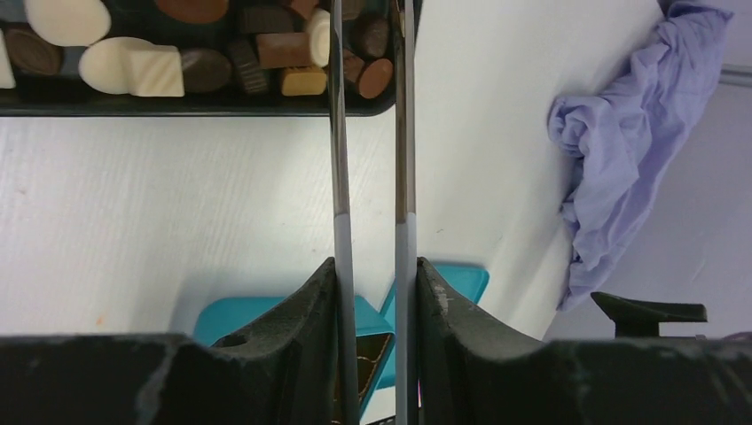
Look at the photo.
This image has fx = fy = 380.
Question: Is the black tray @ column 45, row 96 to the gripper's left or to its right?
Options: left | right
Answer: left

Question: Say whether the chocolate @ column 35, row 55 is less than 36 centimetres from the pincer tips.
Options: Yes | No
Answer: Yes

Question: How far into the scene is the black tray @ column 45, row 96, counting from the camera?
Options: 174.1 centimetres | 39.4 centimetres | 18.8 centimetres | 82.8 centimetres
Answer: 18.8 centimetres

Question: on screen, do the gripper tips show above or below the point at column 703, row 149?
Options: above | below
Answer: below

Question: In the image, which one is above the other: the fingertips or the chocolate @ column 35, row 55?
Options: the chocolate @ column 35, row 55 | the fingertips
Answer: the chocolate @ column 35, row 55

